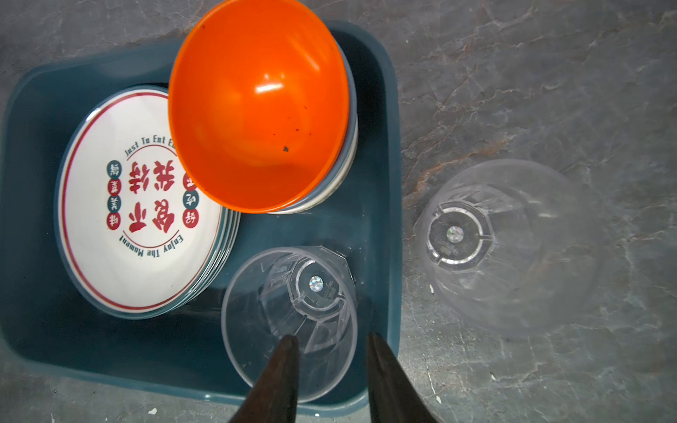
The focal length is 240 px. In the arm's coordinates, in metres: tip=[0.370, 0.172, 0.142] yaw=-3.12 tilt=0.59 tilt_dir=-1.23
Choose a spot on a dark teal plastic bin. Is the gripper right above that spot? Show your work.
Dark teal plastic bin: pixel (163, 354)
Going straight down, the gripper lands at: (356, 281)
Error right in the image ~ -0.165 m
Error up in the image ~ -0.058 m
Image right, in the arm's axes = (cos(yaw), sin(yaw)) = (cos(-3.12), sin(-3.12)) = (-1.000, -0.022)
Image up, in the arm's axes = (-sin(yaw), cos(yaw)) = (0.022, -1.000)
Move = error right * image right + error up * image up = -0.165 * (-1.000, -0.022) + (-0.058) * (0.022, -1.000) = (0.164, 0.062) m
New position = tip + move = (0.370, 0.172) + (0.164, 0.062) = (0.534, 0.234) m
Distance to move = sqrt(0.164**2 + 0.062**2) = 0.175 m
Lined up (within 0.02 m)? 0.175 >= 0.02, so no
